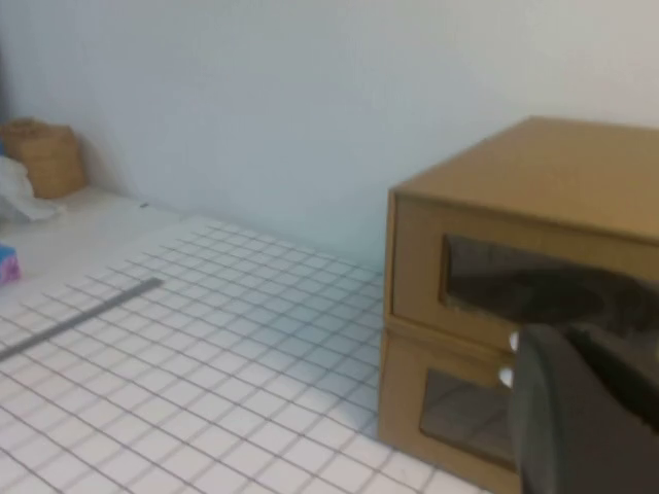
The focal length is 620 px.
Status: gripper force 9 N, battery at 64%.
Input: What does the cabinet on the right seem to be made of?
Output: Wood, with see-through front panels
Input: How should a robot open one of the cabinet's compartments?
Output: Pull gently on its white knob
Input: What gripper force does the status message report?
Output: 9 N
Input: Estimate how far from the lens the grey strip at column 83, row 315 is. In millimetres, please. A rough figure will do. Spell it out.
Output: nine hundred seventeen millimetres
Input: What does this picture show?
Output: A white surface with a dark grid and a grey strip, with a brown two-level cabinet on the right and a tan container in the far left corner against a pale wall.
